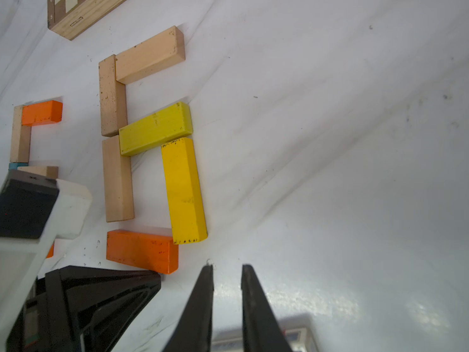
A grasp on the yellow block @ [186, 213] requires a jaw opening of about 32 millimetres.
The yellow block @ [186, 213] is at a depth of 194 millimetres.
